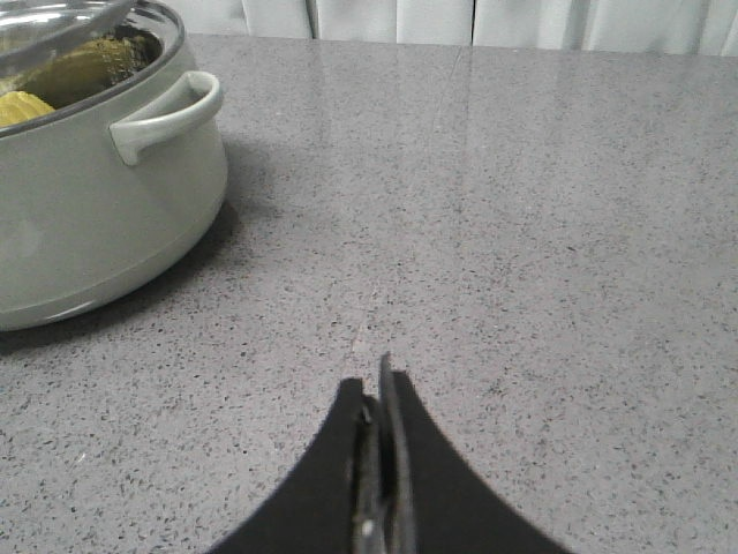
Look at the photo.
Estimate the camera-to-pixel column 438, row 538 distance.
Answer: I'd say 0.063 m.
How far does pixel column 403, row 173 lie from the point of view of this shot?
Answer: That's 0.472 m.
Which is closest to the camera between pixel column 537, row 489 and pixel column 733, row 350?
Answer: That's pixel column 537, row 489.
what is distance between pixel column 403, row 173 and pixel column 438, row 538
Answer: Somewhere around 0.423 m.
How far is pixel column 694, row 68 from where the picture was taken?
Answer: The camera is 0.594 m from pixel column 694, row 68.
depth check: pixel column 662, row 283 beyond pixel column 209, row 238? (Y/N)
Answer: N
